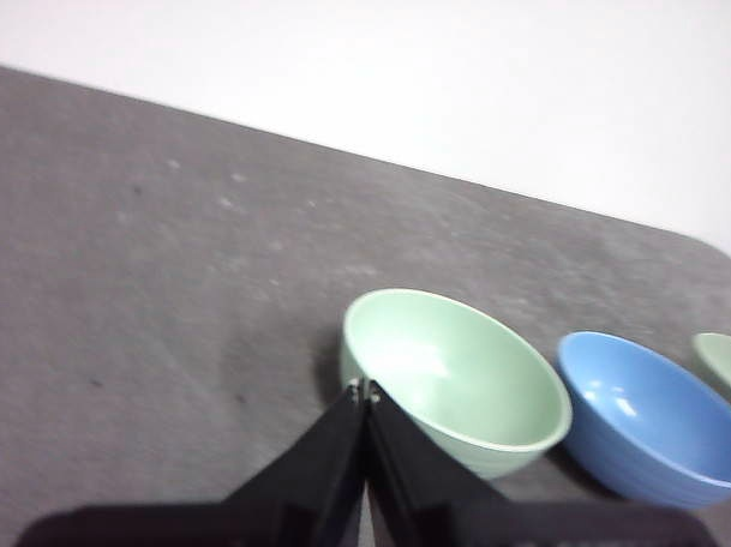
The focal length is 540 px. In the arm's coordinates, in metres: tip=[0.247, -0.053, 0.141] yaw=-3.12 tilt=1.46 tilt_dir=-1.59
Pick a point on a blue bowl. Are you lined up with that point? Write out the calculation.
Blue bowl: pixel (649, 414)
Going straight down, the gripper lands: below the picture
Offset right in the picture ≈ 0.264 m
Offset up in the picture ≈ 0.218 m
Picture right, in the arm's axes = (cos(yaw), sin(yaw)) = (cos(-3.12), sin(-3.12)) = (-1.000, -0.022)
Picture up, in the arm's axes = (-sin(yaw), cos(yaw)) = (0.022, -1.000)
Move = offset right × picture right + offset up × picture up = 0.264 × (-1.000, -0.022) + 0.218 × (0.022, -1.000) = (-0.259, -0.224) m
New position = tip + move = (0.247, -0.053) + (-0.259, -0.224) = (-0.012, -0.277) m
Length of the move = √((-0.259)² + (-0.224)²) = 0.342 m
Lined up (within 0.02 m)? 0.342 ≥ 0.02, so no
